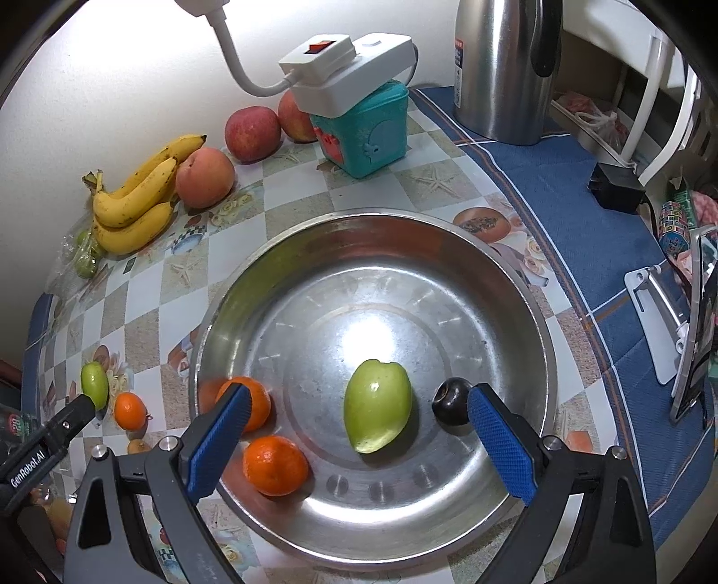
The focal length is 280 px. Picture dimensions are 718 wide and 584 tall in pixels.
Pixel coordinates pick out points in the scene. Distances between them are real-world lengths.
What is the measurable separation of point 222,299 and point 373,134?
0.609 ft

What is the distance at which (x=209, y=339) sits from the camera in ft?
0.574

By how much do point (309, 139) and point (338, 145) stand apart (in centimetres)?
9.6

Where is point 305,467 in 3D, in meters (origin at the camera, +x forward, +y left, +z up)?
(0.145, 0.032, -0.096)

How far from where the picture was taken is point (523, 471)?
59 mm

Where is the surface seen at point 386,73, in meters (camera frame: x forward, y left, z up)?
(0.162, -0.023, 0.192)

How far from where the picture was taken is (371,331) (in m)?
0.190

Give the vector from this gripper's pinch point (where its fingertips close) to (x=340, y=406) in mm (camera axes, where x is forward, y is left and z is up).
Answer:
(45, 12, -28)

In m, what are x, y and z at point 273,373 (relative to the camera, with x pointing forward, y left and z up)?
(0.189, 0.061, -0.046)

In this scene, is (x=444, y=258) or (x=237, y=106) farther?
(x=237, y=106)

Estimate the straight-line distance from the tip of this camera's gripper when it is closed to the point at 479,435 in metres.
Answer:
0.061

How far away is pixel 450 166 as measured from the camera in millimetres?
241

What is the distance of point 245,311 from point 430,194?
187 millimetres

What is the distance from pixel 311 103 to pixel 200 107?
0.817 ft

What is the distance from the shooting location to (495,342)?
16.7 cm

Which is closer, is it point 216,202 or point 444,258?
point 444,258

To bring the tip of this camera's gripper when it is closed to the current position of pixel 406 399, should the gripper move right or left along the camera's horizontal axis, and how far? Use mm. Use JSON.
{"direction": "right", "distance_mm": 25}

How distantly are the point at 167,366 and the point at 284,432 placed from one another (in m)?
0.132

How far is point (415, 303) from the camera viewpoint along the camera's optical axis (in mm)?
191

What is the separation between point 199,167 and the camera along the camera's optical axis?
230mm

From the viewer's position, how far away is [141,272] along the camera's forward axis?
0.256 metres

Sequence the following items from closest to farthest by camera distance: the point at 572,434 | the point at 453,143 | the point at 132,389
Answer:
the point at 572,434
the point at 132,389
the point at 453,143

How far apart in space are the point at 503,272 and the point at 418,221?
0.067 meters

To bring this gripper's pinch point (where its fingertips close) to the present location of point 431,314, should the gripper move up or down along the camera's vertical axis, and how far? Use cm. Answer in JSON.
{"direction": "up", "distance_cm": 3.3}

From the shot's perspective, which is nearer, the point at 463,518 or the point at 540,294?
the point at 463,518

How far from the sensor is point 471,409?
0.340 ft

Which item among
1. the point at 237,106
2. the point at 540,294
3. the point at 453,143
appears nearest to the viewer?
the point at 540,294
